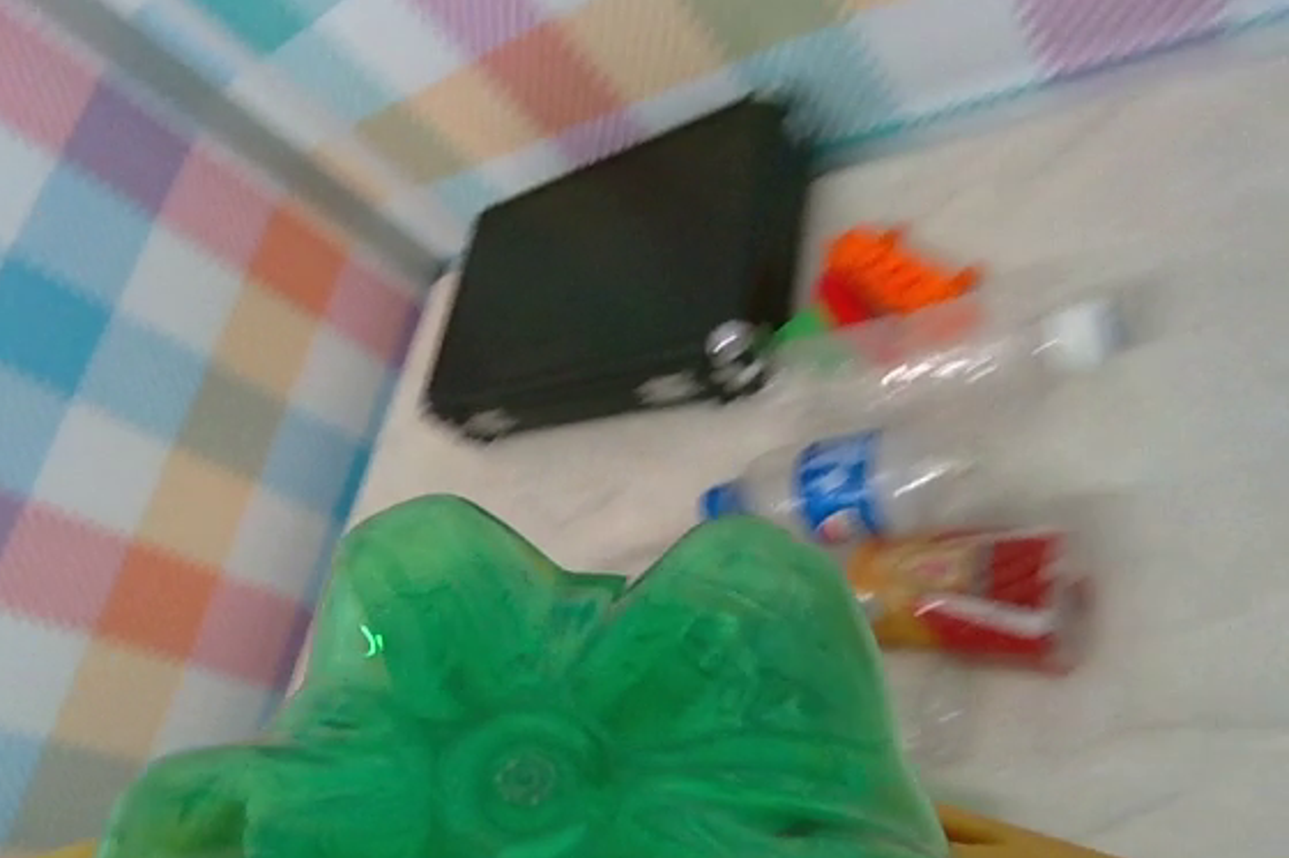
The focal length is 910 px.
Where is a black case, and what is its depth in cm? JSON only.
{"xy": [601, 277], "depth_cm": 62.8}
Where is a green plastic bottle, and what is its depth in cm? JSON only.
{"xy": [555, 815], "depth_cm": 6.4}
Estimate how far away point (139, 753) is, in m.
0.77
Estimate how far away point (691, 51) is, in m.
0.60
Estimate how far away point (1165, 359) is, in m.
0.42
